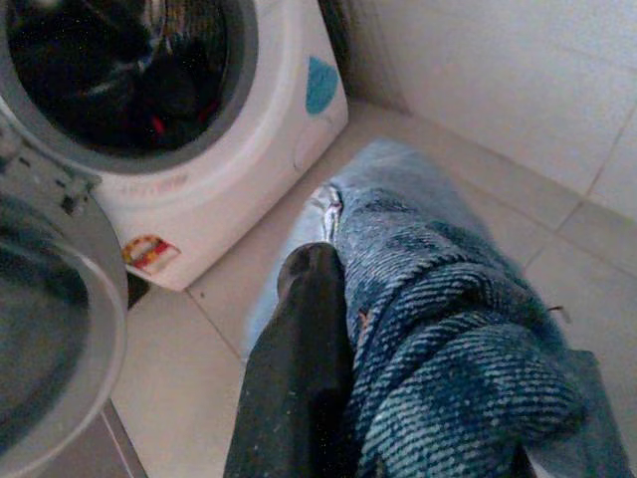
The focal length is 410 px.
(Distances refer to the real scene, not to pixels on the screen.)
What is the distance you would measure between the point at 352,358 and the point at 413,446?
0.57 inches

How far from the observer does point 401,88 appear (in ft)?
2.749

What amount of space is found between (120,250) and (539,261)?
61.7 centimetres

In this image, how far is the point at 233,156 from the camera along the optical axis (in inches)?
25.55

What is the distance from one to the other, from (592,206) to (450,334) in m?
0.746

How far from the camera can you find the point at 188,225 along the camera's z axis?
651mm

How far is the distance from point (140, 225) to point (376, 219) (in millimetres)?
559

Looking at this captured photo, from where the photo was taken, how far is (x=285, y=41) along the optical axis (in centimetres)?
63.7

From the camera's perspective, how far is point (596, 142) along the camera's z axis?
0.568 meters

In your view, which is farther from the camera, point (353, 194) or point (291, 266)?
point (353, 194)

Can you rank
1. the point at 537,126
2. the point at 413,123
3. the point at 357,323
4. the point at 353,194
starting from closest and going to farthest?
1. the point at 357,323
2. the point at 353,194
3. the point at 537,126
4. the point at 413,123

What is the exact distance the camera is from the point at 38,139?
0.434 m

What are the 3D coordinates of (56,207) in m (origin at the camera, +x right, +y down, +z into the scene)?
(-0.279, -0.031, 0.424)

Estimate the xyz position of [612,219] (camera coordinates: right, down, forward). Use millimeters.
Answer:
(467, -28, 645)

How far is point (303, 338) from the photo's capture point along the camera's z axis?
0.061 meters

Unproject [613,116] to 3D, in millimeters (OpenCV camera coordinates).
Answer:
(373, -155, 514)

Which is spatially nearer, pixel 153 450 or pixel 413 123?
pixel 153 450

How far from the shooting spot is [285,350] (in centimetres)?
6.0

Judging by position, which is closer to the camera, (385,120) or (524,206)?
(524,206)

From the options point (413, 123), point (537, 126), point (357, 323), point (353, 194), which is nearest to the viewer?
point (357, 323)

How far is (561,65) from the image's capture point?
0.514m

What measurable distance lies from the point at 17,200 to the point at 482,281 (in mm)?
455

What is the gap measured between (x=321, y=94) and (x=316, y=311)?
71.4 centimetres
